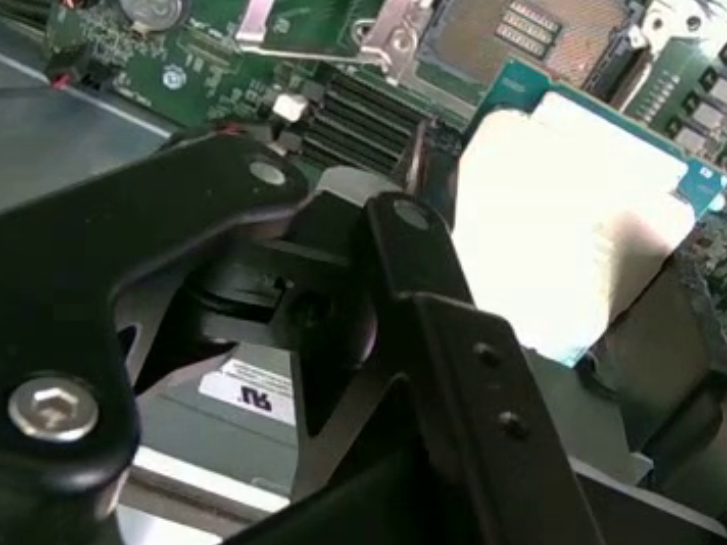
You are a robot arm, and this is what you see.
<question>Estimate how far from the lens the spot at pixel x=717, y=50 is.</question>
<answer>about 26.0cm</answer>
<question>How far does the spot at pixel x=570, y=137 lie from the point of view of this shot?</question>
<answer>about 13.6cm</answer>
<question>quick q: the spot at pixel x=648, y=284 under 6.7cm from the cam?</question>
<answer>no</answer>
